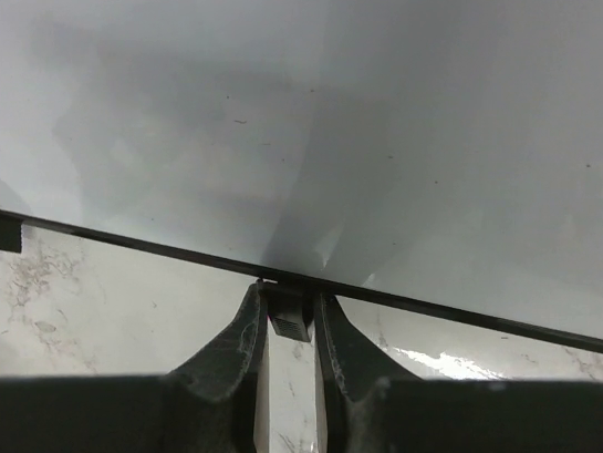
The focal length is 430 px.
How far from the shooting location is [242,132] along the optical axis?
153 mm

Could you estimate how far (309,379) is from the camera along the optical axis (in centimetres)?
17.2

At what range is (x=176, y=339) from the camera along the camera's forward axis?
191mm

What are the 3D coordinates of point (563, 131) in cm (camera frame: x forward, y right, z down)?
(12.1, 7.4, -2.7)

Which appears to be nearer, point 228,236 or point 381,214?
point 381,214

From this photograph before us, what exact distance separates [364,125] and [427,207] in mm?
34

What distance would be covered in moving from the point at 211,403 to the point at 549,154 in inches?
4.79

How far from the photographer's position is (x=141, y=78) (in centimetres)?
15.6

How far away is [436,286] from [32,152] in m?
0.176

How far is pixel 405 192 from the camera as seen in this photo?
0.143 m

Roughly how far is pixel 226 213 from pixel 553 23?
12.1 centimetres

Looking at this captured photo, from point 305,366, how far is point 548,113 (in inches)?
4.77

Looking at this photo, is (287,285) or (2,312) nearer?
(287,285)

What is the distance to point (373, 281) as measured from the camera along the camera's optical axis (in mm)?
156

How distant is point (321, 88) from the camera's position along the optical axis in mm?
138

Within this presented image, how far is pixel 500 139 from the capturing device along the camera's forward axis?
0.127 meters

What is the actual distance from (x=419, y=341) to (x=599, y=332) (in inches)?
2.18

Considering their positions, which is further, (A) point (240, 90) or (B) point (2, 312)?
(B) point (2, 312)

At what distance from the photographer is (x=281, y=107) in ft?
0.475

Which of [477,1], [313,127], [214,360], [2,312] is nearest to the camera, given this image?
[214,360]

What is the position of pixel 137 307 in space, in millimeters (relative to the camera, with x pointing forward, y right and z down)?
(195, -74, 37)

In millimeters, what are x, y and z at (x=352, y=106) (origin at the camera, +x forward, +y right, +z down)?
(137, 16, -38)

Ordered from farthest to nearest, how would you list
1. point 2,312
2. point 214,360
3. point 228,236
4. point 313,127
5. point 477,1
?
1. point 2,312
2. point 228,236
3. point 313,127
4. point 477,1
5. point 214,360
